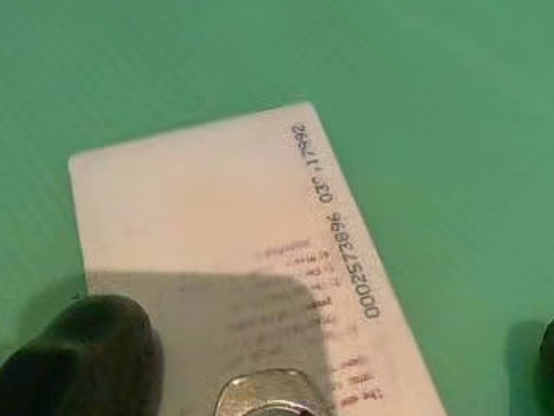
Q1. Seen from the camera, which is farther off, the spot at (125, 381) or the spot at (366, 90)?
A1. The spot at (366, 90).

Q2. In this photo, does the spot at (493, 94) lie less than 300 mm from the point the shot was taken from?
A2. Yes.

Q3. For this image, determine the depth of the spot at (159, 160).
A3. 124 mm.

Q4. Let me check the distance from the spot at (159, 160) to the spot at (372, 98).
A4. 47 mm.

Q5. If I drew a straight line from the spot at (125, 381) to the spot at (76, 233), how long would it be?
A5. 42 mm.

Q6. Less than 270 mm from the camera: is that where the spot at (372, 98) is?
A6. Yes.

